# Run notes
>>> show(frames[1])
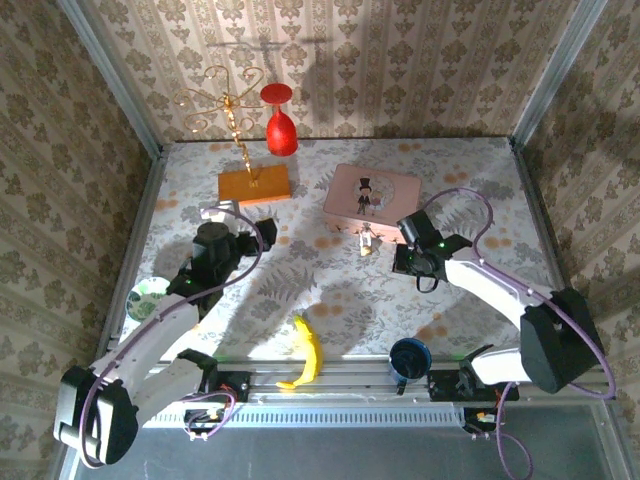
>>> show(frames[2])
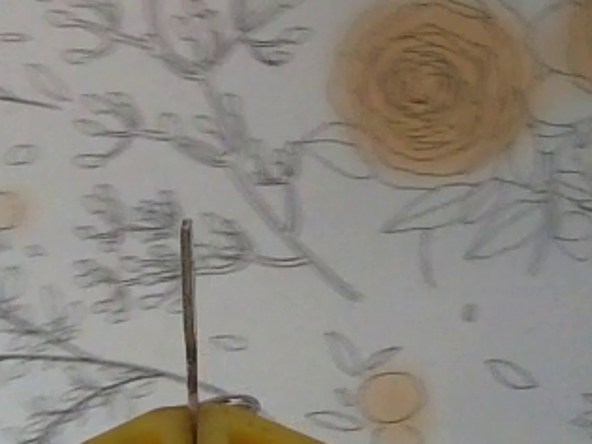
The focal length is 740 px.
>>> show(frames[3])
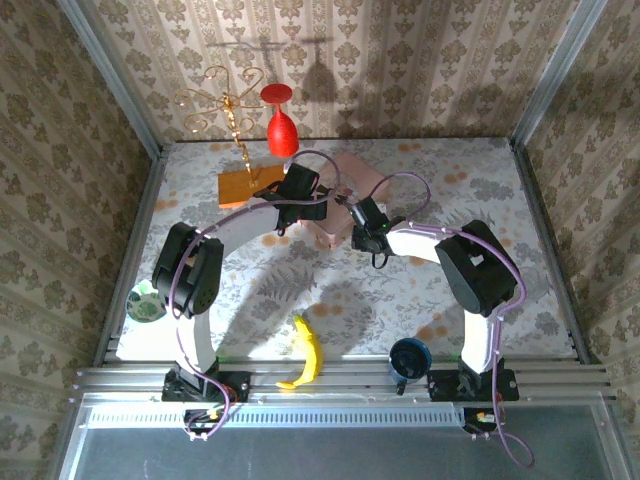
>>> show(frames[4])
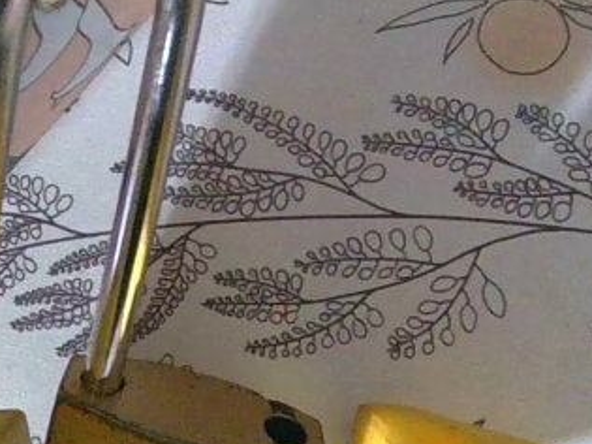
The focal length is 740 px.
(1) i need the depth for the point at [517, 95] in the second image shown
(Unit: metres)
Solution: 0.154 metres
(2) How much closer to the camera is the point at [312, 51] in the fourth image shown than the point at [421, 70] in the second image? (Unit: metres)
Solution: 0.054 metres
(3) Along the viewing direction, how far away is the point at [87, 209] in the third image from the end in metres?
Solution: 0.158 metres
